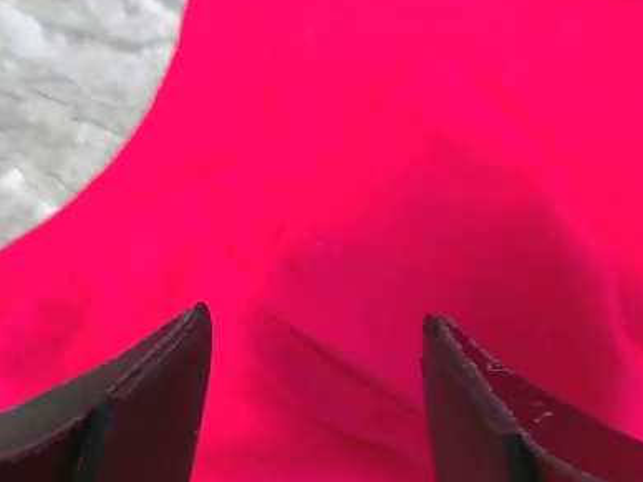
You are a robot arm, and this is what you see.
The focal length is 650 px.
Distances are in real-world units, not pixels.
range the spot at (x=469, y=255) to the spot at (x=156, y=176): 4 inches
farther of the spot at (x=241, y=462) and the spot at (x=461, y=373): the spot at (x=241, y=462)
the spot at (x=386, y=232) depth value: 8 inches
